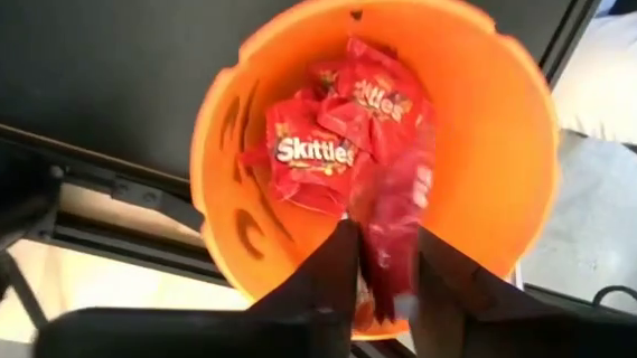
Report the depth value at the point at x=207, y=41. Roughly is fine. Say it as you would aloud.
Twenty-six centimetres.

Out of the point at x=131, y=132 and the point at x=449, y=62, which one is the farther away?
The point at x=131, y=132.

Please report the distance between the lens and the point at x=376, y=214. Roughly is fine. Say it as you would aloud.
Nine centimetres.

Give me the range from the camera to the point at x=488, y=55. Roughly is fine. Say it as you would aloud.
Seventeen centimetres.

